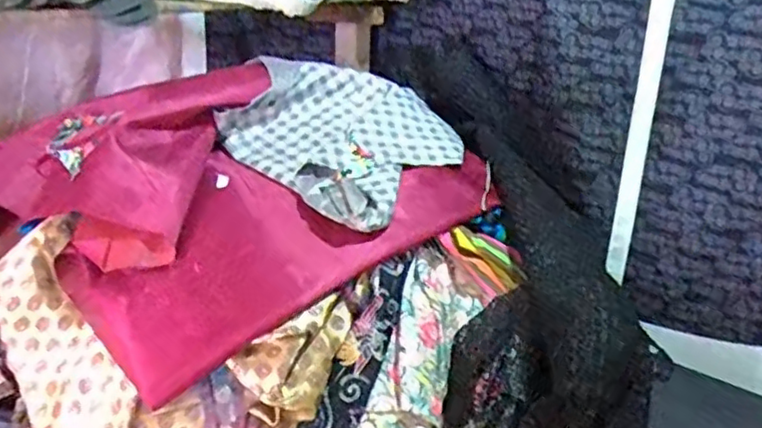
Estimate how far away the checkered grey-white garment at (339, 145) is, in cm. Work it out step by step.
Endpoints: (257, 57), (430, 166)
Physical span ~ 26.3 cm
Span in pixels = sqrt((430 - 257)**2 + (166 - 57)**2) = 204 px
Focal length ~ 650 px
Distance from the camera = focal length * physical span / span in pixels = 650 * 26.3 / 204 = 83.8 cm
